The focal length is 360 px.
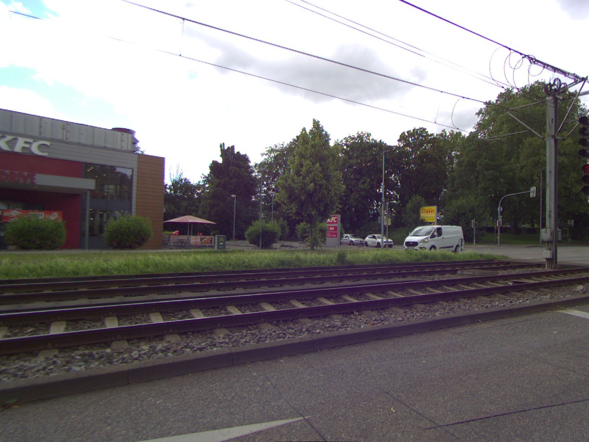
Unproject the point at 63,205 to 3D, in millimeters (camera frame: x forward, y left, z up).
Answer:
(28598, 17468, 1144)

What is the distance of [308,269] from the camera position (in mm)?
11931

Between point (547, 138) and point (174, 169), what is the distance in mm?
75491

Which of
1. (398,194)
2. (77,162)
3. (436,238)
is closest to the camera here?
(436,238)

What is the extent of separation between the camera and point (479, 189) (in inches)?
1938

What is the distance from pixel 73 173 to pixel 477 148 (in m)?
48.7

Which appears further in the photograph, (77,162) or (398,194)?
(398,194)

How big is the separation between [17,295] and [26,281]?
222 centimetres

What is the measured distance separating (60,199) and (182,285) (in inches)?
992

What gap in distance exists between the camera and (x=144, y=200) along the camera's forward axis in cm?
3213

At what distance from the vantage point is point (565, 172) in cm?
4960

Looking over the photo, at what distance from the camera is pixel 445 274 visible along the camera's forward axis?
11222 millimetres

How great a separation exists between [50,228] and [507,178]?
2011 inches

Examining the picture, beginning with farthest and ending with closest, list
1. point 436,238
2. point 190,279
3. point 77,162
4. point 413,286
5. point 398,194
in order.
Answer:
point 398,194, point 77,162, point 436,238, point 190,279, point 413,286

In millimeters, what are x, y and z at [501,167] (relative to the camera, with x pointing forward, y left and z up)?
(48447, -28561, 7156)

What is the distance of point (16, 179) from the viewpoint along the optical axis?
22.7 metres

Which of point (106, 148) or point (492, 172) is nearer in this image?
point (106, 148)

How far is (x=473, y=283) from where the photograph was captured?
1000 cm

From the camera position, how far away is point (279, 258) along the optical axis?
1287 cm

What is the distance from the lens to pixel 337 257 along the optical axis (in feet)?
45.8

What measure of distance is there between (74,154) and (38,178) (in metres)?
6.29

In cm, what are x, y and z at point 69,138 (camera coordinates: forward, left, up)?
(3024, 1801, 635)
